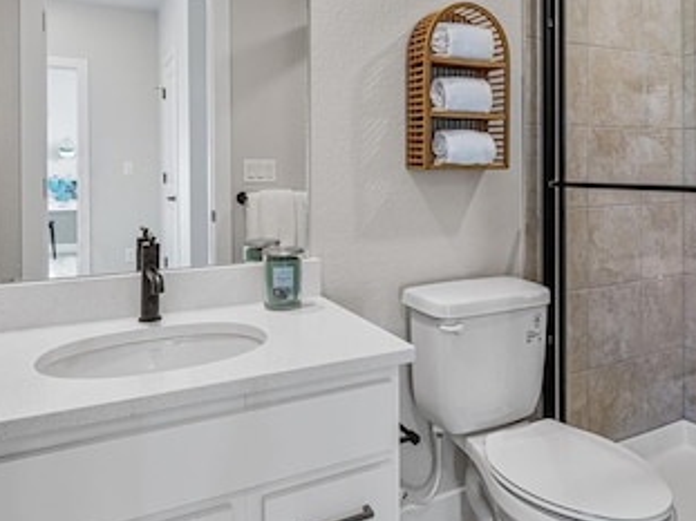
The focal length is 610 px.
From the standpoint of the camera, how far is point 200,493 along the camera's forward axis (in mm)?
1118

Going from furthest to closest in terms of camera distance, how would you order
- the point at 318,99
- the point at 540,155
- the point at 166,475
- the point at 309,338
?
1. the point at 540,155
2. the point at 318,99
3. the point at 309,338
4. the point at 166,475

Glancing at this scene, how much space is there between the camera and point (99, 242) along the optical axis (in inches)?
61.0

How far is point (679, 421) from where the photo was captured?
2.08 metres

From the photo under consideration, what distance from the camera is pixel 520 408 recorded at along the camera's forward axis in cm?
185

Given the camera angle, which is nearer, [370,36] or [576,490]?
[576,490]

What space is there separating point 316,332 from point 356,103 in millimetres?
716

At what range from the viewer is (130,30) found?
1.52 meters

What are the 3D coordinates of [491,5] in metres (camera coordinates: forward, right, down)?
(1.93, 0.48, -0.86)

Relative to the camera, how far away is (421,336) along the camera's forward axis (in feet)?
5.99

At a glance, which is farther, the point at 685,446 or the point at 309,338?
the point at 685,446

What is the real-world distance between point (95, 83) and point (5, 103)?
0.62 ft

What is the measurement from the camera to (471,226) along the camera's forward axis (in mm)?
1998

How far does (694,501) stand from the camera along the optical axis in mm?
1861

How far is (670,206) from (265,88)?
1335mm

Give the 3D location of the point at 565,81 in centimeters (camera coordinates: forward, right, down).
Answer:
(198, 75, -61)

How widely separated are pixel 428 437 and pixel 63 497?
121cm

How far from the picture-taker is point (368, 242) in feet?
6.05

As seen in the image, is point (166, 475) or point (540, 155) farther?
point (540, 155)

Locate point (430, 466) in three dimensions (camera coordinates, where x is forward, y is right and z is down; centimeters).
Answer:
(204, 28, 65)

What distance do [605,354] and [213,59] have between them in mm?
1598

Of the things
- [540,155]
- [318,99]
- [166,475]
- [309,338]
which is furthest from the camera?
[540,155]

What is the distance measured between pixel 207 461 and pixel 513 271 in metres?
1.31
